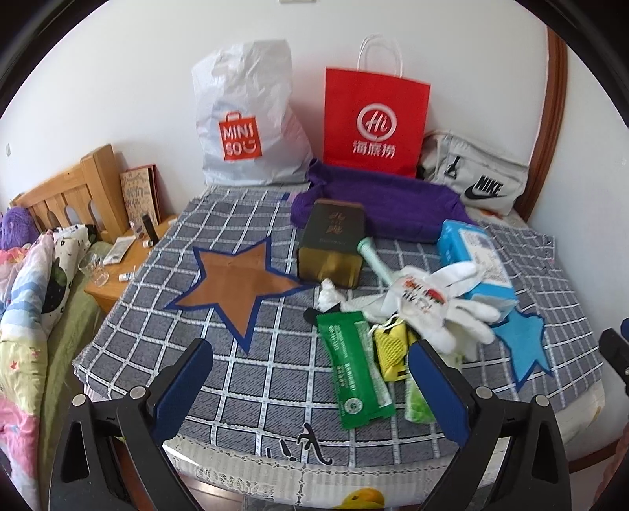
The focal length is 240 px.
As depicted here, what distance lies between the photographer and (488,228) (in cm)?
44.3

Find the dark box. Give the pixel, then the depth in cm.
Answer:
(332,243), 28.1 cm

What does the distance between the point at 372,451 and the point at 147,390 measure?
7.89 inches

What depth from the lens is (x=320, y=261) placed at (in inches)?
11.41

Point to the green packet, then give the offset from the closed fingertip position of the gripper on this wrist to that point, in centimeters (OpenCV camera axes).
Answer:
[354,377], offset (4.3, 6.9, 9.0)

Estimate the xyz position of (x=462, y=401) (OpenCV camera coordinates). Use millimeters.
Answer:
(51, 43, 61)

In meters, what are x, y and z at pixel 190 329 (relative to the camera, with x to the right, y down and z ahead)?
(-0.144, 0.068, 0.259)

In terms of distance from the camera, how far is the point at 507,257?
369 millimetres

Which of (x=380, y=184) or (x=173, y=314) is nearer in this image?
(x=173, y=314)

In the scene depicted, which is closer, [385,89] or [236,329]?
[236,329]

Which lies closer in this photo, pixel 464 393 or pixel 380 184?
pixel 464 393

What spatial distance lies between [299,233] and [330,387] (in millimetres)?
244

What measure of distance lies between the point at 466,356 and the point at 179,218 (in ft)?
1.651

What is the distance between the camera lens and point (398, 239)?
1.265ft

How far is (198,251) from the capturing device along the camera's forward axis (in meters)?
0.349

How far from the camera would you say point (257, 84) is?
328mm

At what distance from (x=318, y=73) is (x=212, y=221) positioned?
0.442 metres

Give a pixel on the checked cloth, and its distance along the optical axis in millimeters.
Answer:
[157, 315], 263 millimeters

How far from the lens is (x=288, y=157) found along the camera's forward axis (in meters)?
0.458

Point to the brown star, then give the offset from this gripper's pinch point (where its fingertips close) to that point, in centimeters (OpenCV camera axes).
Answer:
[236, 281], offset (-9.9, -2.4, 18.3)

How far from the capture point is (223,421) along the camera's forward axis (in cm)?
19.0
